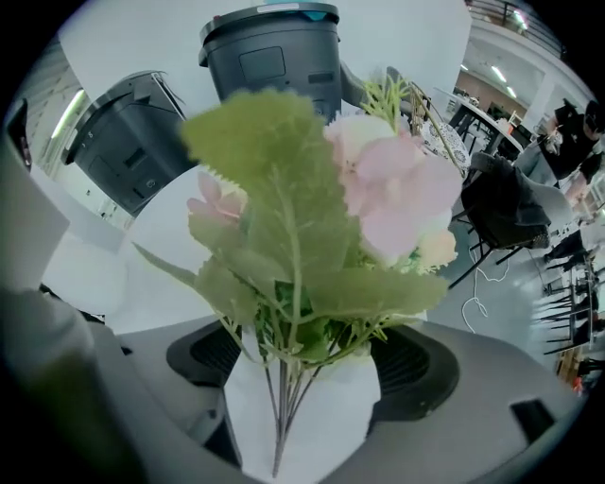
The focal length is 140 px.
[INFO] depth reading for the surface at (181, 161) (inches): 22
